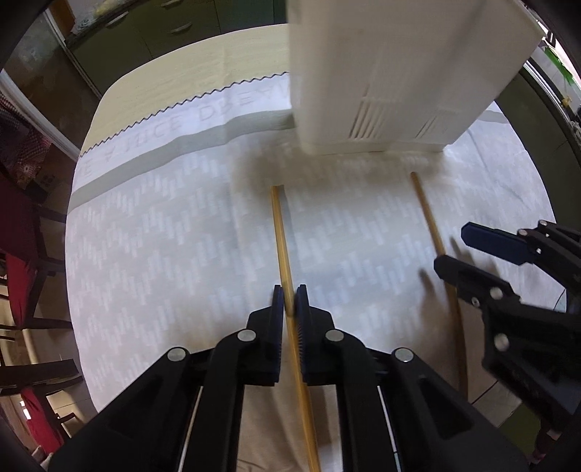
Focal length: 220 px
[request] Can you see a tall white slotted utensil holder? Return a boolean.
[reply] true
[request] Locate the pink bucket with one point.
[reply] I can't spot any pink bucket.
